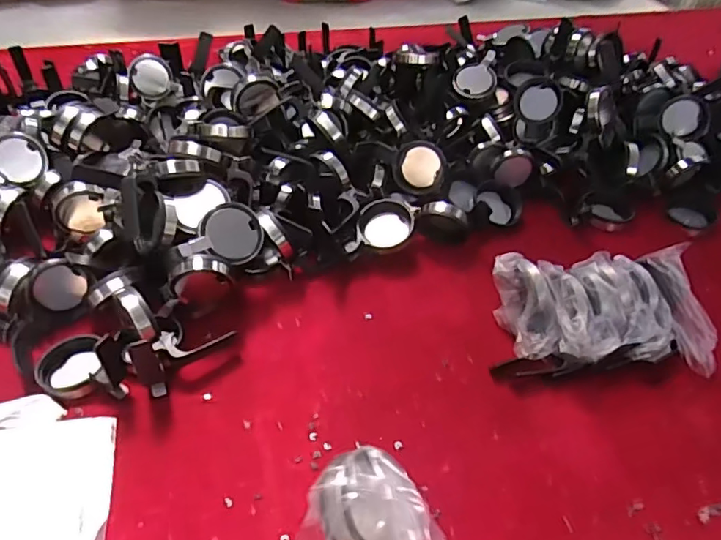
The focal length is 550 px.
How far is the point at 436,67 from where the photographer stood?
0.954m

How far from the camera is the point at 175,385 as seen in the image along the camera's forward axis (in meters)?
0.573

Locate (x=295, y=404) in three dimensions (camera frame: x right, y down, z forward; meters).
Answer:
(-0.066, 0.137, 0.559)

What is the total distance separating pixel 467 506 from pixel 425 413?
9.7 cm

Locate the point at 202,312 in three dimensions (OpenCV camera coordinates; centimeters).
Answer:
(-19.1, 5.2, 66.4)

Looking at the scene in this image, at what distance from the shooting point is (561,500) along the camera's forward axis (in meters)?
0.489

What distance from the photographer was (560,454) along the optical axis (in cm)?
52.2

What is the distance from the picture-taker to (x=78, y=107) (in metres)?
0.767

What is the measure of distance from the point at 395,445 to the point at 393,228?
0.295m

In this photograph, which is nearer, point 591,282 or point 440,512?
point 440,512

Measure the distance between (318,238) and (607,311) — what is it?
347mm

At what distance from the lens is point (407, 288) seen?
0.681 meters

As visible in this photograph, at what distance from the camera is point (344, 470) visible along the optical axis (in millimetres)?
352

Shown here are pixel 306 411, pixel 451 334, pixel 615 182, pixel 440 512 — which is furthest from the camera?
pixel 615 182

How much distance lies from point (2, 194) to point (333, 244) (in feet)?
1.440

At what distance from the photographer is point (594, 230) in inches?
31.27

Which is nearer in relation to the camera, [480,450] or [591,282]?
[480,450]

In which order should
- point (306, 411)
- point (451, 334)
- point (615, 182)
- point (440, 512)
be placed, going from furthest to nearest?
point (615, 182) > point (451, 334) > point (306, 411) > point (440, 512)

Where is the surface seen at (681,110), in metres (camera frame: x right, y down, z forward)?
(0.522, -0.259, 0.891)

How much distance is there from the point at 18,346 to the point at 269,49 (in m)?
0.631

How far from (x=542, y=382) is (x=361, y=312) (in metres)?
0.217

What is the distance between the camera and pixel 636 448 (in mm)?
522

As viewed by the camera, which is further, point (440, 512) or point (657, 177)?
point (657, 177)
